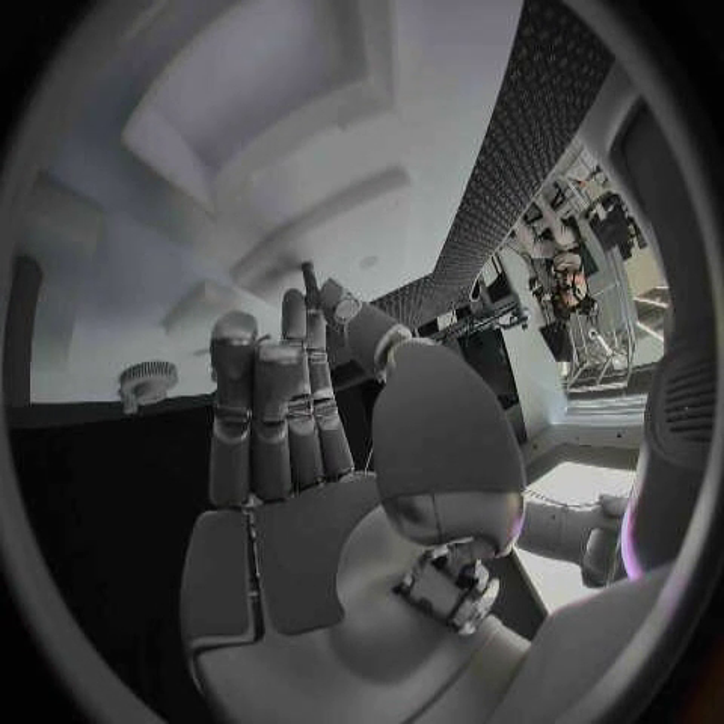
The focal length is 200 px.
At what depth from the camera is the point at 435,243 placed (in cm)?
17.6

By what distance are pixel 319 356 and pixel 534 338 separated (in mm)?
3411

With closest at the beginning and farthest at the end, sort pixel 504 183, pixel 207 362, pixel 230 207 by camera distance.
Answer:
pixel 230 207, pixel 504 183, pixel 207 362

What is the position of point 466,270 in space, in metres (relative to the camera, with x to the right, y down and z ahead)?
(0.183, -0.120, 0.296)

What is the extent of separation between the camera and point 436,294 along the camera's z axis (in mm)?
363

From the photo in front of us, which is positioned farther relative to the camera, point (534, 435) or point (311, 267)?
point (534, 435)

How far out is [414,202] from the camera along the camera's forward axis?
0.115 m

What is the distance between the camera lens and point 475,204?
0.470ft

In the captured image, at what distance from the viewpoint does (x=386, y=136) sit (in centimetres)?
6.8

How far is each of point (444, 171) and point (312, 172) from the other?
0.079 metres

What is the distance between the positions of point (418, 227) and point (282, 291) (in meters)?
0.112

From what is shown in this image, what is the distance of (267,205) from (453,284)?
0.342 meters

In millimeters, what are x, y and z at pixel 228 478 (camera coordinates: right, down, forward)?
(-53, 39, 69)

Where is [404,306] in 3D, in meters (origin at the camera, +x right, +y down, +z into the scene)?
(0.089, -0.079, 0.359)

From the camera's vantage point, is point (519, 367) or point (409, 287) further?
point (519, 367)

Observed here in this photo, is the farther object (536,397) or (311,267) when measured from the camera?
(536,397)

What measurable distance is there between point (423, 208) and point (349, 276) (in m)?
0.073

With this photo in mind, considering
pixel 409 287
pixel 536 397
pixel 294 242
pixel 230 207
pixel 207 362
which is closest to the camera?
pixel 230 207

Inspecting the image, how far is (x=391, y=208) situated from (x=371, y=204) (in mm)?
16

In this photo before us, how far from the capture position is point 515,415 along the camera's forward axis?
2.944 metres

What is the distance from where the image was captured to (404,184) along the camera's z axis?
0.093 metres

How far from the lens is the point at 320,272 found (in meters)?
0.140

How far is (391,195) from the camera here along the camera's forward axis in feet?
0.317
